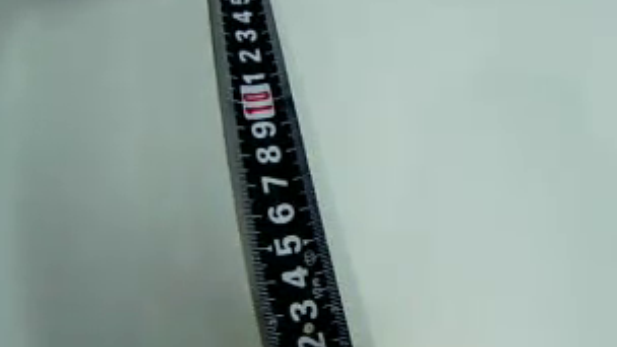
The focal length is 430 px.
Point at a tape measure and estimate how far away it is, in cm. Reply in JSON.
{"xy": [289, 258], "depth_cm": 12.9}
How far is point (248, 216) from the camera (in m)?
0.134
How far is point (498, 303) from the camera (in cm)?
13.3
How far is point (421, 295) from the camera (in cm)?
13.6
